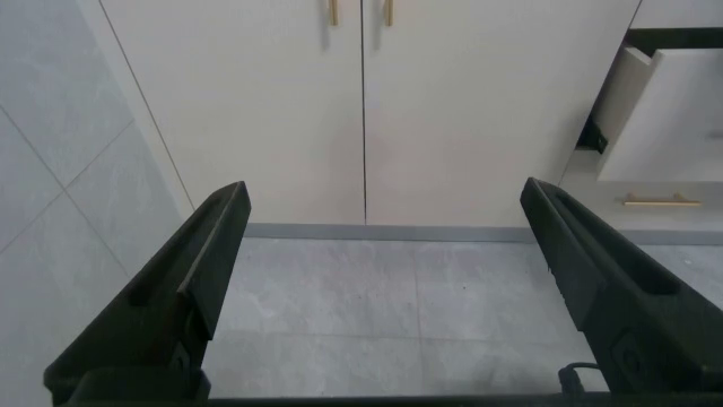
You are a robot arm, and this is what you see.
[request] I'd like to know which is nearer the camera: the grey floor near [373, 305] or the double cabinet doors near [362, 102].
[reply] double cabinet doors
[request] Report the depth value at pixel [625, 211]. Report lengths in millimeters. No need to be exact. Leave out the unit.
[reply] 868
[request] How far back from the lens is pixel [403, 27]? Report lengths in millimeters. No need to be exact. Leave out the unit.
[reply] 586
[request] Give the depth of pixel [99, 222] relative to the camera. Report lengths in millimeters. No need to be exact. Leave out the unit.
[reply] 626
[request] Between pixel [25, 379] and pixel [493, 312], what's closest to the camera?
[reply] pixel [25, 379]
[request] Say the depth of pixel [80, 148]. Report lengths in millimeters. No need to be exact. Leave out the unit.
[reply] 581
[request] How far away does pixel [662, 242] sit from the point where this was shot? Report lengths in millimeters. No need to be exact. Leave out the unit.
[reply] 965
